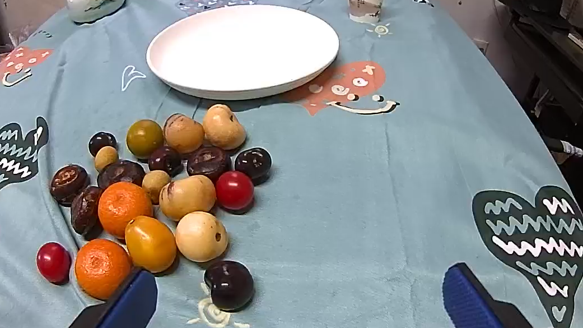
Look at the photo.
Q1. please estimate depth for the dark plum
A rough figure will do.
A1. It's 21 cm away.

Q2. I need the width of the dark plum. A rough figure will do.
A2. Approximately 3 cm.

